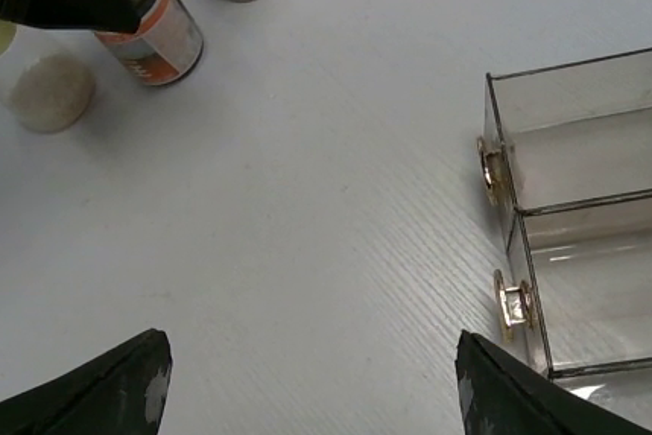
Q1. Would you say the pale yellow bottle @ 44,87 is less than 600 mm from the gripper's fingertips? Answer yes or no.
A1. yes

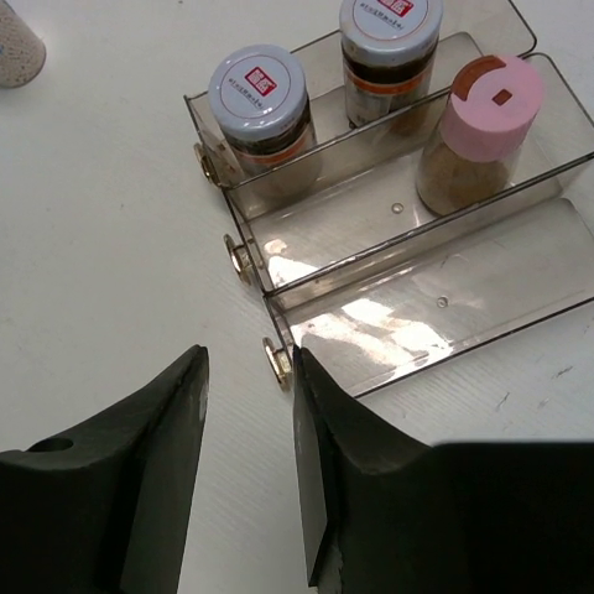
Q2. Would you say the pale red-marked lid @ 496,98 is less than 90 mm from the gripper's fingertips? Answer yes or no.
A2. no

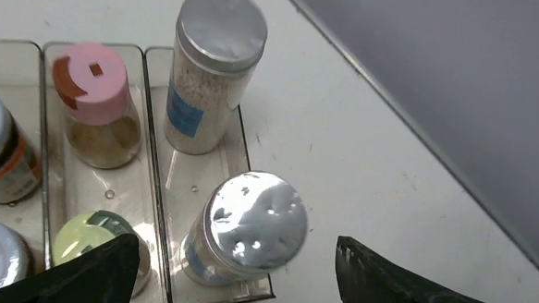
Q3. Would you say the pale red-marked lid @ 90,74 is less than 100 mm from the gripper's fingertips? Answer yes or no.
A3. no

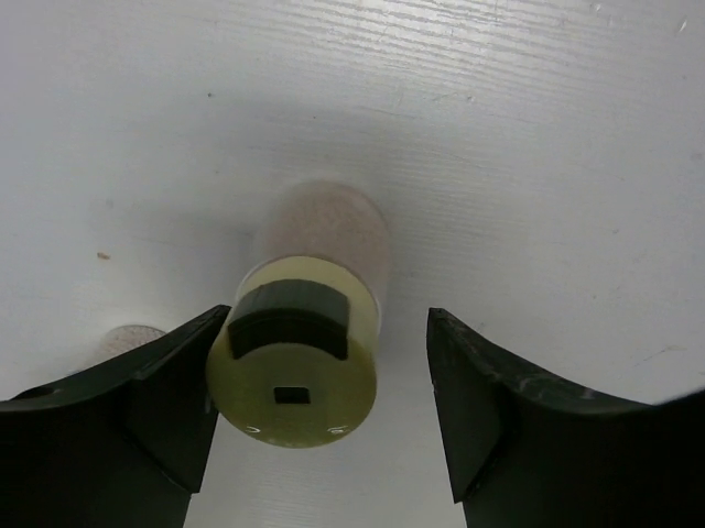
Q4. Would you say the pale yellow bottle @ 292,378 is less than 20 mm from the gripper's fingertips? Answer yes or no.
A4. no

